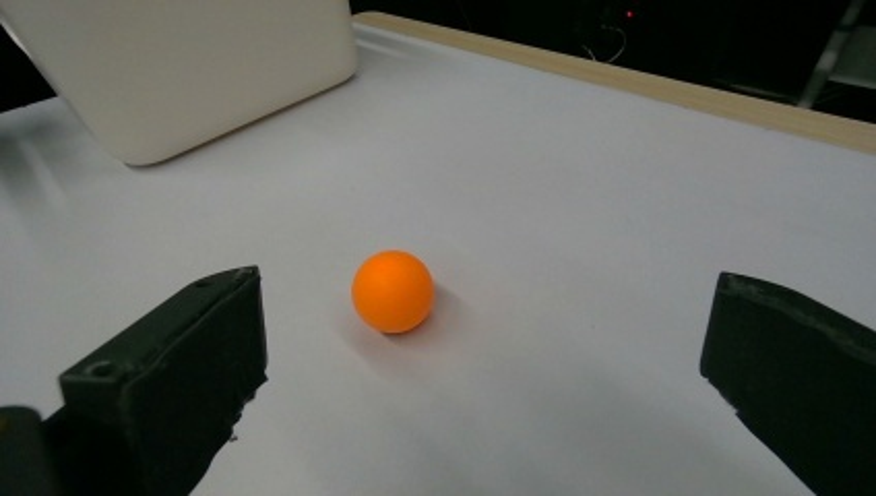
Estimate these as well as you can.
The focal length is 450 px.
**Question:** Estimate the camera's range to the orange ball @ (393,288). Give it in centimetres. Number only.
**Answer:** 20.9

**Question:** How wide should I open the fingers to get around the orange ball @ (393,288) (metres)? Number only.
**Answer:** 0.038

